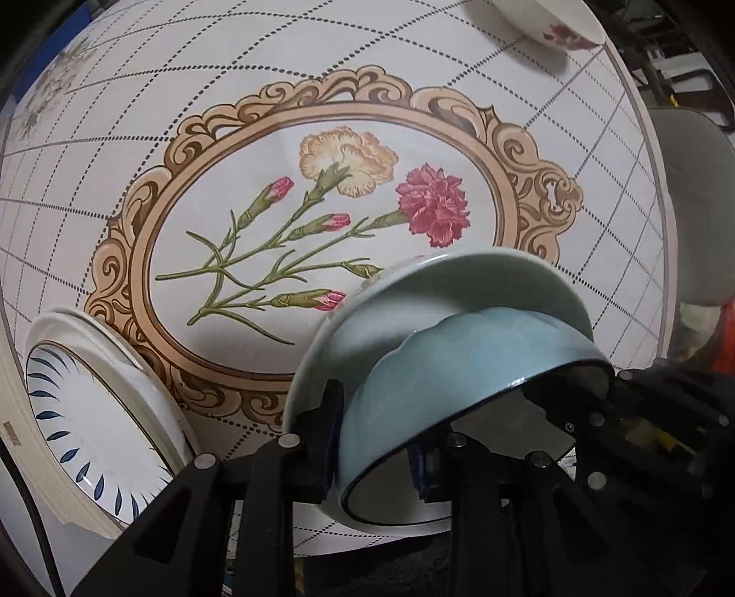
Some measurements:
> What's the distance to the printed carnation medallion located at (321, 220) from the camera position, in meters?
Roughly 0.144 meters.
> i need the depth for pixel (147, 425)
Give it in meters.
Roughly 0.107 meters.
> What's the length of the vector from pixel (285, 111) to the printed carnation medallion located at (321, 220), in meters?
Roughly 0.071 meters.
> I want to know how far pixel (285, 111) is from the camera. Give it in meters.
Roughly 0.125 meters.
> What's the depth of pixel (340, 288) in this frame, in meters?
Roughly 0.153 meters.
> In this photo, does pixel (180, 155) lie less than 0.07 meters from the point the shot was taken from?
No.
